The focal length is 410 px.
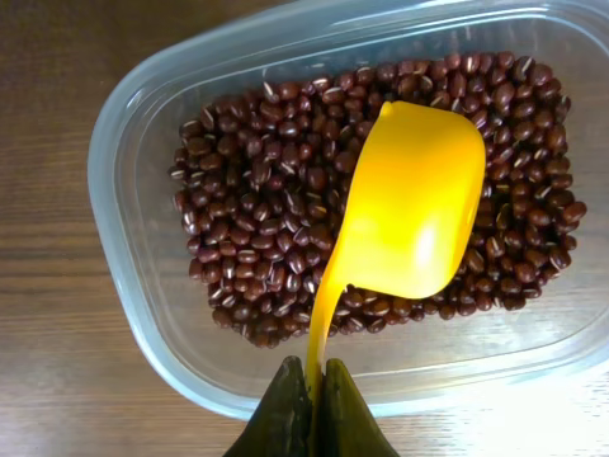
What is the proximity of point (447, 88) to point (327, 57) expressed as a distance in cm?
5.3

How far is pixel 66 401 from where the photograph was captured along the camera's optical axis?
233 mm

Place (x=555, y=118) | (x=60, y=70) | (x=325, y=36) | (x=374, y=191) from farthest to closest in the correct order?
1. (x=60, y=70)
2. (x=325, y=36)
3. (x=555, y=118)
4. (x=374, y=191)

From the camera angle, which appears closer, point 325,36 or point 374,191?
point 374,191

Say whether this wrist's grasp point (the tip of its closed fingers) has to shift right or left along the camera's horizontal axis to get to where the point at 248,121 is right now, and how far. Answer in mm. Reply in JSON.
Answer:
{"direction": "left", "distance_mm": 22}

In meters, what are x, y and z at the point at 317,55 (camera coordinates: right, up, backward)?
(0.006, 0.071, -0.168)

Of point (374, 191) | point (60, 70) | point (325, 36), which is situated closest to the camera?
point (374, 191)

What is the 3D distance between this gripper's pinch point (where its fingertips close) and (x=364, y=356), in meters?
0.116

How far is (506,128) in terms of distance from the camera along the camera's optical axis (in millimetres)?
142

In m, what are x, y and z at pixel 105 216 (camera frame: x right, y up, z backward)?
(-0.091, 0.006, -0.192)

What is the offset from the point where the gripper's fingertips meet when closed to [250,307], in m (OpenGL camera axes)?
(-0.023, 0.005, -0.061)

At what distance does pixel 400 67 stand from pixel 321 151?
0.129 feet

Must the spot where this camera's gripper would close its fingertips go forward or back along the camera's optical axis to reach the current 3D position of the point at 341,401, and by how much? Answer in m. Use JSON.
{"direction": "back", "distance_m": 0.024}

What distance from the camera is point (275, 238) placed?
0.479 ft

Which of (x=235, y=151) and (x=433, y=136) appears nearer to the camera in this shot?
(x=433, y=136)

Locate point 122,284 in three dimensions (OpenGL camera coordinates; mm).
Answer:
(-87, -27, -199)

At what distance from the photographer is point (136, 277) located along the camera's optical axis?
201 millimetres

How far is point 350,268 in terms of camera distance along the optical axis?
124mm

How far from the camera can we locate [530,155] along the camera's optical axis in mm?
143

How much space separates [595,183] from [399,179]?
0.110 m

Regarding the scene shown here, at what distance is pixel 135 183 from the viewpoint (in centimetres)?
19.1

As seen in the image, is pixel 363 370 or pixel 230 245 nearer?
pixel 230 245

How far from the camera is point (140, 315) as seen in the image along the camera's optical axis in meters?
0.204

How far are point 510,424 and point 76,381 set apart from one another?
23.2cm

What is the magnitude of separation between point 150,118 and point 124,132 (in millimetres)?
13

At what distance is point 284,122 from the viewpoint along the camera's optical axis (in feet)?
0.460

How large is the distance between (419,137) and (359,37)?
0.066 meters
